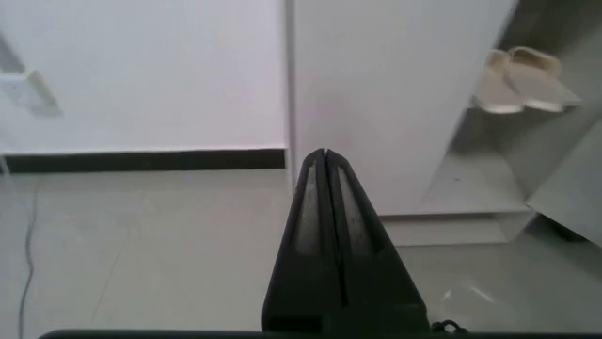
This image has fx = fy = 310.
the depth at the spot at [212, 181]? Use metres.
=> 0.702 m
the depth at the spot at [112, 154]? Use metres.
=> 0.675 m
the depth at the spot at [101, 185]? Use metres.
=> 0.691 m
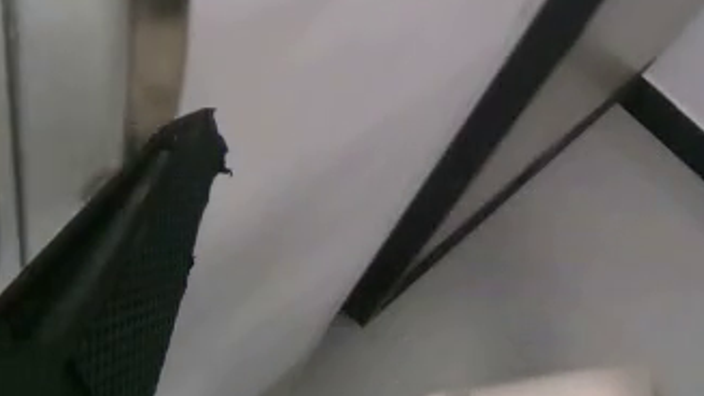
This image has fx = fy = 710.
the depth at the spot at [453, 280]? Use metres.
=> 0.963 m
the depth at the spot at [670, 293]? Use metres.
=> 1.103 m
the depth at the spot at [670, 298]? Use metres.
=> 1.098 m
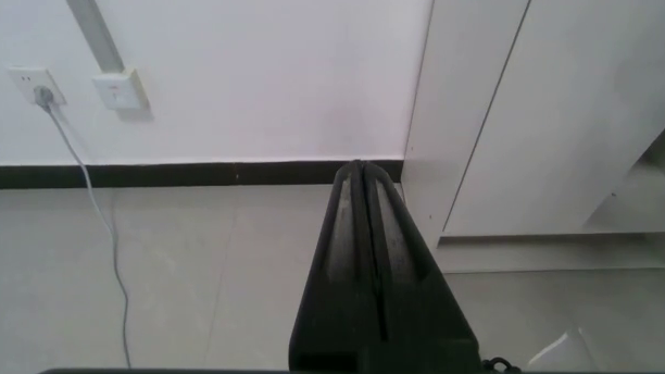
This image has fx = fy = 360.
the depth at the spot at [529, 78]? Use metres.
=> 0.345 m
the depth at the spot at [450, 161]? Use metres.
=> 0.471 m
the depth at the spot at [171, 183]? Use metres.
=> 0.706 m
